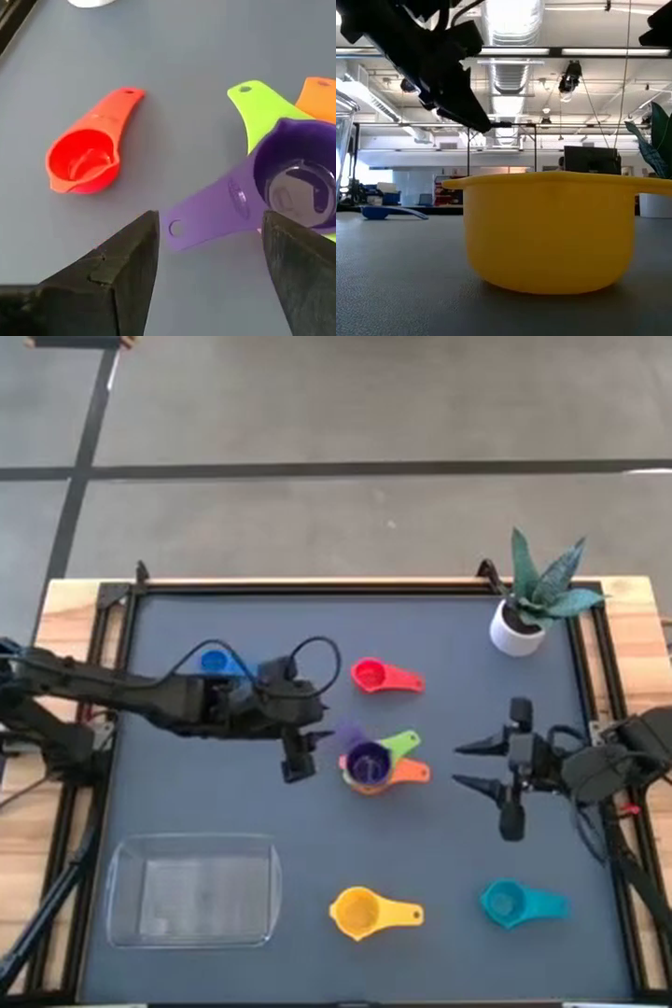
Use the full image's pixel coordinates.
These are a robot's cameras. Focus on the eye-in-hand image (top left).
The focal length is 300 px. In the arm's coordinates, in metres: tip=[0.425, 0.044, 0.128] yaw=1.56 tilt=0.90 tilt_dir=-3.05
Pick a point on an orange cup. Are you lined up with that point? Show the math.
Orange cup: at (328, 96)
Where the gripper would land if lowered vertically: (221, 290)
Offset right in the picture: about 0.094 m
Offset up in the picture: about 0.132 m
Picture right, in the arm's axes = (cos(yaw), sin(yaw)) = (cos(1.56), sin(1.56)) = (0.011, 1.000)
Picture up, in the arm's axes = (-sin(yaw), cos(yaw)) = (-1.000, 0.011)
Move = offset right * picture right + offset up * picture up = 0.094 * (0.011, 1.000) + 0.132 * (-1.000, 0.011) = (-0.131, 0.095) m
Target = tip + move = (0.425, 0.044) + (-0.131, 0.095) = (0.294, 0.139) m
Length of the move = sqrt((-0.131)^2 + 0.095^2) = 0.162 m
Lined up (within 0.02 m)? 0.162 >= 0.02, so no
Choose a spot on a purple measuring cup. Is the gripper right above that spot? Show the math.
Purple measuring cup: at (312, 182)
Where the gripper would land if lowered vertically: (221, 290)
Offset right in the picture: about 0.074 m
Offset up in the picture: about 0.071 m
Picture right, in the arm's axes = (cos(yaw), sin(yaw)) = (cos(1.56), sin(1.56)) = (0.011, 1.000)
Picture up, in the arm's axes = (-sin(yaw), cos(yaw)) = (-1.000, 0.011)
Move = offset right * picture right + offset up * picture up = 0.074 * (0.011, 1.000) + 0.071 * (-1.000, 0.011) = (-0.070, 0.075) m
Target = tip + move = (0.425, 0.044) + (-0.070, 0.075) = (0.355, 0.119) m
Length of the move = sqrt((-0.070)^2 + 0.075^2) = 0.103 m
Lined up (within 0.02 m)? 0.103 >= 0.02, so no
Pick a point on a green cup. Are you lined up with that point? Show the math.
Green cup: at (257, 101)
Where the gripper would land if lowered vertically: (221, 290)
Offset right in the picture: about 0.038 m
Offset up in the picture: about 0.130 m
Picture right, in the arm's axes = (cos(yaw), sin(yaw)) = (cos(1.56), sin(1.56)) = (0.011, 1.000)
Picture up, in the arm's axes = (-sin(yaw), cos(yaw)) = (-1.000, 0.011)
Move = offset right * picture right + offset up * picture up = 0.038 * (0.011, 1.000) + 0.130 * (-1.000, 0.011) = (-0.130, 0.039) m
Target = tip + move = (0.425, 0.044) + (-0.130, 0.039) = (0.295, 0.083) m
Length of the move = sqrt((-0.130)^2 + 0.039^2) = 0.136 m
Lined up (within 0.02 m)? 0.136 >= 0.02, so no
